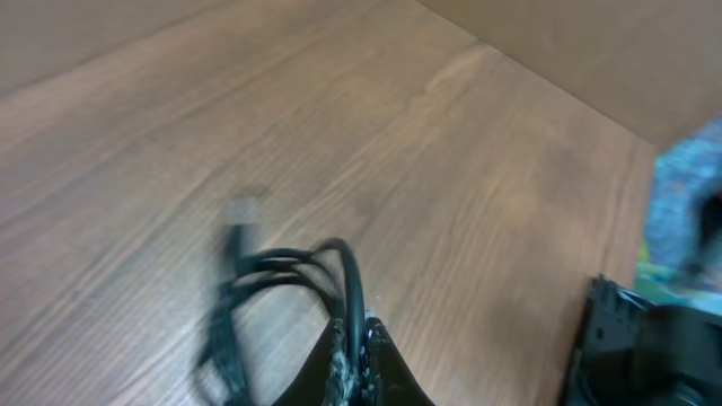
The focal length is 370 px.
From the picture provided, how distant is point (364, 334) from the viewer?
0.09 m

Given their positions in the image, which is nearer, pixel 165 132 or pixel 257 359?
pixel 257 359

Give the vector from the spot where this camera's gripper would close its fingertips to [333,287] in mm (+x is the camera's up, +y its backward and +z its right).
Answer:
(-61, -322, -32)

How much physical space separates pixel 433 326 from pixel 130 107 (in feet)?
1.57

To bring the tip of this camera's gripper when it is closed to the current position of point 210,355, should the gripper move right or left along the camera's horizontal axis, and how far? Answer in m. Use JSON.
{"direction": "left", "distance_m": 0.146}

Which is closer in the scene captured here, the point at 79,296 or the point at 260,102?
the point at 79,296

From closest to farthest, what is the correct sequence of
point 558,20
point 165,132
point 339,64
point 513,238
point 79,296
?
point 79,296, point 165,132, point 513,238, point 339,64, point 558,20

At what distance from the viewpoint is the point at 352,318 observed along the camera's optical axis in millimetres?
90

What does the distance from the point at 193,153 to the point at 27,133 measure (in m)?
0.18

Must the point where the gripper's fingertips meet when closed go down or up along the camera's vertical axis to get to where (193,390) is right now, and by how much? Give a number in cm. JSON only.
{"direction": "down", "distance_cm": 13.9}

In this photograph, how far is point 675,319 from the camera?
0.32m

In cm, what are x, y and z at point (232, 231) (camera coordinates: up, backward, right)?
(-3.3, -42.6, -15.0)

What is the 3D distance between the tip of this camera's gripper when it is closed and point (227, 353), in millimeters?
314

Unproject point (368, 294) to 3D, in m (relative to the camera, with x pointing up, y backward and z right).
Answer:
(-0.105, -0.423, 0.007)

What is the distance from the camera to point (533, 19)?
70.3 centimetres

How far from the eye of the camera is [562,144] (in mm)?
654

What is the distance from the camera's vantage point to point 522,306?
46.1 cm

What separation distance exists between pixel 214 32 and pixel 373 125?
0.31 metres

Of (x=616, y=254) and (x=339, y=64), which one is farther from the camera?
(x=339, y=64)

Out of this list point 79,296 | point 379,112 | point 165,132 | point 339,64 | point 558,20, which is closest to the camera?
point 79,296

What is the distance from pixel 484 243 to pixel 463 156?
6.01 inches

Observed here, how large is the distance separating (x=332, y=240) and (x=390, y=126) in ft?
0.74

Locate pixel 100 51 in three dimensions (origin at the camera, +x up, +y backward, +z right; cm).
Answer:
(21.8, -51.9, -37.3)

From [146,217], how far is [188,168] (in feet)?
0.26

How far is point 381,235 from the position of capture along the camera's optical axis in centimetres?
46.8

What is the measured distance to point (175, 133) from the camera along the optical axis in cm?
47.9

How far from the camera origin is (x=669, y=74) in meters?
0.64
